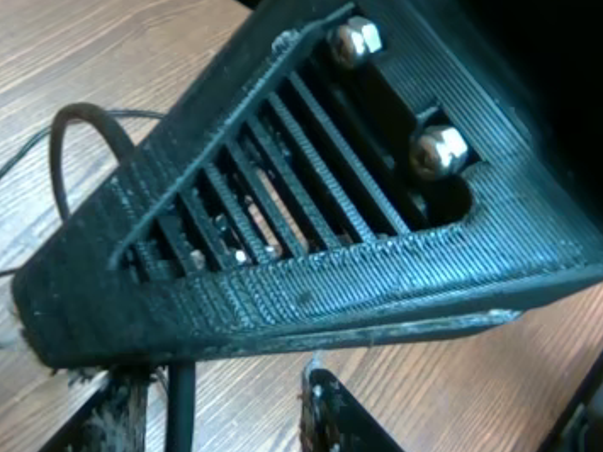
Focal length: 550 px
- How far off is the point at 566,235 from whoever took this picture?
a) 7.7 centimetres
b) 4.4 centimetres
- a)
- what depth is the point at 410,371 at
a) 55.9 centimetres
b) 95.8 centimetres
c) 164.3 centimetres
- a)
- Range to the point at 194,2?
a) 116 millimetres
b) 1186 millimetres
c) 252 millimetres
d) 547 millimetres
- d)
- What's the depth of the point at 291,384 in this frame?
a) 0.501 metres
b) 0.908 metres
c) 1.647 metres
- a)
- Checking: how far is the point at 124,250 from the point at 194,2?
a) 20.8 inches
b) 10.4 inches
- a)
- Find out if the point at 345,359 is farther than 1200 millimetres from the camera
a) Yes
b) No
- b)
